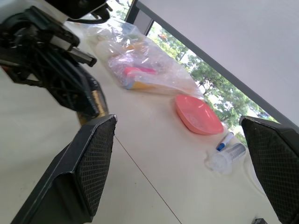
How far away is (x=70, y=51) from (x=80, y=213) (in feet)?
0.450

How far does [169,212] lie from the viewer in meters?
0.284

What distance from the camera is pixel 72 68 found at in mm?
131

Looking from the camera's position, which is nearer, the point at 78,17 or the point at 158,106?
the point at 78,17

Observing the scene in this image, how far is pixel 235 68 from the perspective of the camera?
622 mm

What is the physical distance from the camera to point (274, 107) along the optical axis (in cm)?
59.6

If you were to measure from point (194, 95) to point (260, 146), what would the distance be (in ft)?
1.744

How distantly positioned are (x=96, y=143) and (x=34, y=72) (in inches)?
3.91

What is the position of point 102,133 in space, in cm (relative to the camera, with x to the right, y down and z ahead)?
(-1.9, 0.9, 7.8)

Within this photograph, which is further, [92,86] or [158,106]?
[158,106]

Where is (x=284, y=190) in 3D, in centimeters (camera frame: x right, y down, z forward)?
(4.9, 2.8, 6.5)

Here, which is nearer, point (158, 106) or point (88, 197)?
point (88, 197)

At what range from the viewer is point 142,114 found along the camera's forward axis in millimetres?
443

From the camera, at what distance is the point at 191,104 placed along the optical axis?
0.575 metres

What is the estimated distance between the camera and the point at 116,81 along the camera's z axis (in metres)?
0.493

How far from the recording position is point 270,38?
0.549 meters

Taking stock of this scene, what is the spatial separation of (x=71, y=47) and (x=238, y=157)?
1.606 feet
